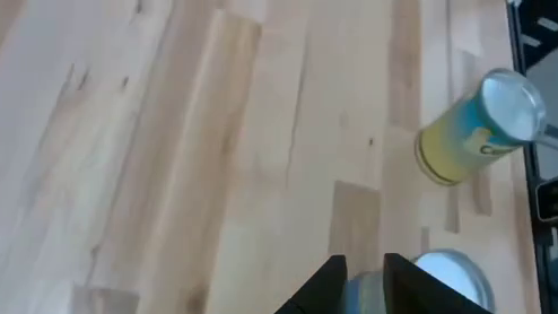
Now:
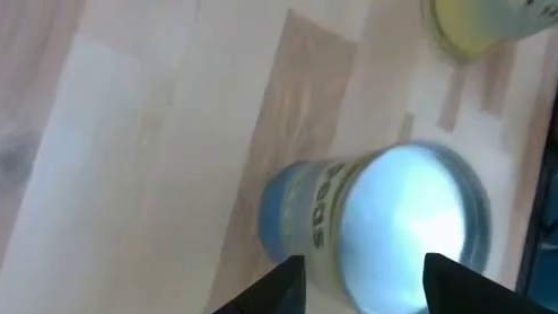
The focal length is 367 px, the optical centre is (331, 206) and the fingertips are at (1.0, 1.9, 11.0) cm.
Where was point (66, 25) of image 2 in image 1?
[218, 218]
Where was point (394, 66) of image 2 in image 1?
[407, 198]
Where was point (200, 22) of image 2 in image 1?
[287, 199]
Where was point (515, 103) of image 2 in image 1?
[499, 202]
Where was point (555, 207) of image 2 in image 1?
[554, 273]
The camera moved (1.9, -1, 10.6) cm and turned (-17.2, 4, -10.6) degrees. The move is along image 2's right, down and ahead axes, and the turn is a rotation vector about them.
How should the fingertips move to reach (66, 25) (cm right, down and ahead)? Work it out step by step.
In image 1: (218, 218)
Lens distortion: small
With the camera's turn undone = (218, 218) rotated by (17.2, -4, 10.6) degrees = (194, 79)
Shift in x = 194 - 66 = 128 px
Pixels from centre = 194 - 331 = -137 px
Depth = (focal length × move right - pixels from centre × move ahead) / shift = (367 × 1.9 - (-137) × 10.6) / 128 = (697.3 - (-1452.2)) / 128 = 2149.5 / 128 = 16.8 cm
Right of the camera ≈ -12.3 cm
Down from the camera ≈ -8.4 cm
From the fingertips = (right, down, depth) - fingertips = (-12.3, -8.4, 16.8) - (1.0, 1.9, 11.0) = (-13.3, -10.3, 5.8) cm
If I closed now, would that point be between the fingertips? no
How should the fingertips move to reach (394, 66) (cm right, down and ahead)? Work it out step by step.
In image 1: (407, 198)
Lens distortion: small
With the camera's turn undone = (407, 198) rotated by (17.2, -4, 10.6) degrees = (394, 98)
Shift in y = 98 - 66 = 32 px
Pixels from centre = 98 - 206 = -108 px
Depth = (focal length × move down - pixels from centre × move ahead) / shift = (367 × (-1) - (-108) × 10.6) / 32 = (-367 - (-1144.8)) / 32 = 777.8 / 32 = 24.3 cm
Right of the camera = (x - centre x) × depth / focal length = (394 - 331) × 24.3 / 367 = 4.2 cm
Down from the camera = (y - centre y) × depth / focal length = (66 - 206) × 24.3 / 367 = -9.3 cm
From the fingertips = (right, down, depth) - fingertips = (4.2, -9.3, 24.3) - (1.0, 1.9, 11.0) = (3.2, -11.2, 13.3) cm
If I closed now, would that point be between the fingertips? no
